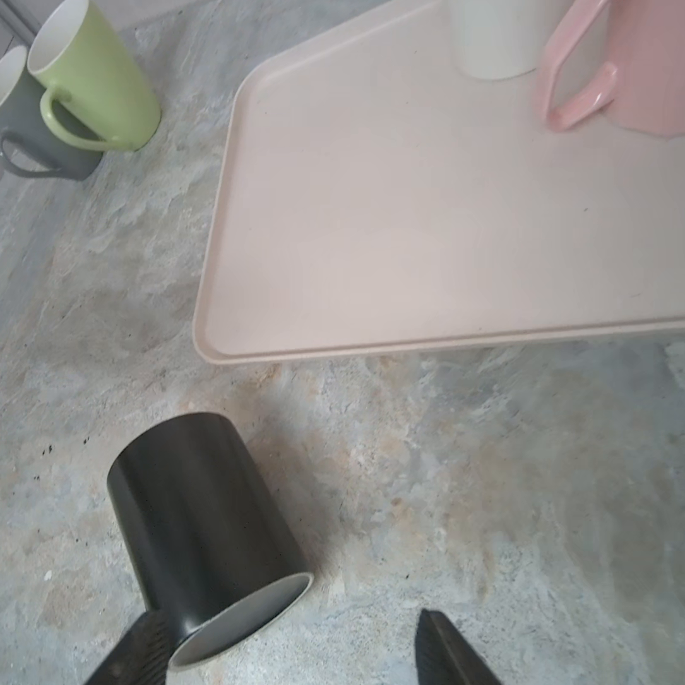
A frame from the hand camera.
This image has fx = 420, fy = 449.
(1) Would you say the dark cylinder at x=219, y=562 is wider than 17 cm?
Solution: nope
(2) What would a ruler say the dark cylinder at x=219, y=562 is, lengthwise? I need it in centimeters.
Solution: About 12.3 cm.
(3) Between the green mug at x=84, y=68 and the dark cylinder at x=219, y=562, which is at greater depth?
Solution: It would be the green mug.
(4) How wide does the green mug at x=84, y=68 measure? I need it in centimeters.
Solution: Approximately 10.5 cm.
